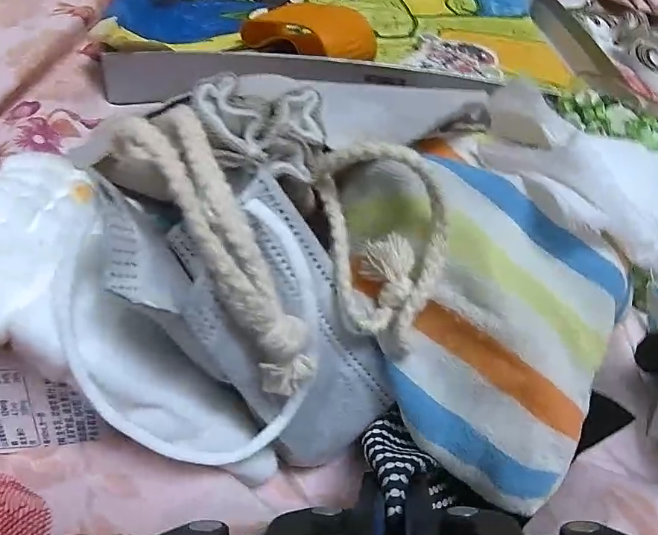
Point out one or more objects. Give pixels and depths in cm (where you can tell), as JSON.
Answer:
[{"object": "grey face mask", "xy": [340, 375], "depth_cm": 14.6}, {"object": "cartoon lid", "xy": [394, 11], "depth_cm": 44.2}, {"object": "black-and-white striped sock", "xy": [399, 459], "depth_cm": 14.0}, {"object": "striped towel", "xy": [506, 317], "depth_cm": 14.7}, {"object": "cream rope", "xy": [238, 257]}]

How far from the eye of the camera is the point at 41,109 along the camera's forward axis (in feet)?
0.875

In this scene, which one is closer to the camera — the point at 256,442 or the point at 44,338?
the point at 44,338

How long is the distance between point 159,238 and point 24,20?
0.323 m

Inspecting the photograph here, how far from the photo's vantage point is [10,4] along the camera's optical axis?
1.111 ft

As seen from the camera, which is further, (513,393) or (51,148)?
(51,148)

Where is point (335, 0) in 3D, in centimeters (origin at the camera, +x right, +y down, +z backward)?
(0.0, -23.2, -44.5)

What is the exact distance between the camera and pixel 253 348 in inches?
4.70

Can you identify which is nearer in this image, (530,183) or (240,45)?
(530,183)

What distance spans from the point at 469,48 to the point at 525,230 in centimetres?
26.9

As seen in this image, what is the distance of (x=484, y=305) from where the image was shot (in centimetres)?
14.9

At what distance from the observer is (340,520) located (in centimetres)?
10.1

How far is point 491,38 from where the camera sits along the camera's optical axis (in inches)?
17.16

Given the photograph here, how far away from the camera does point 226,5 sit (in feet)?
1.370

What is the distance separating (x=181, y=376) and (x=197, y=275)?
0.028 meters

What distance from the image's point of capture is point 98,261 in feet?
0.373

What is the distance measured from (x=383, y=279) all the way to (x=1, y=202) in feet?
0.353

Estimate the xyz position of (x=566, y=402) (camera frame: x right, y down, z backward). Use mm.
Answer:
(67, 37, -145)
